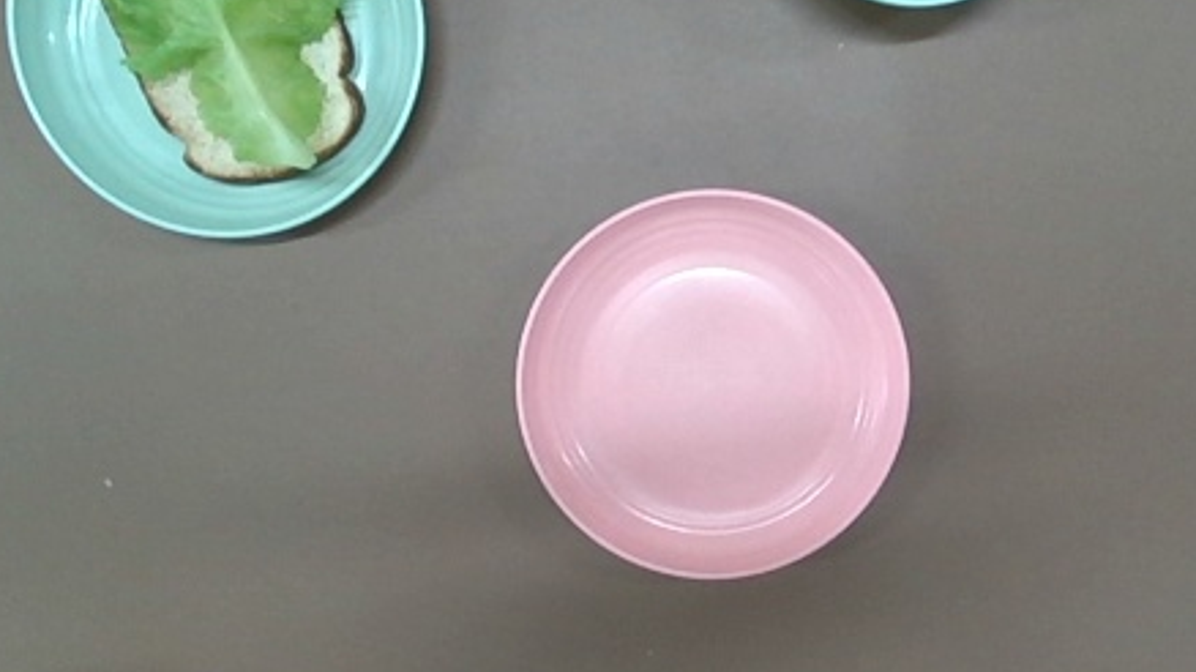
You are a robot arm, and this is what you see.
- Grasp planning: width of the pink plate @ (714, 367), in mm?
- 197 mm.
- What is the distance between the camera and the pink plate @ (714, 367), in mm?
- 555 mm.
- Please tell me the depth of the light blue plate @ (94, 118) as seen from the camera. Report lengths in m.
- 0.520 m.
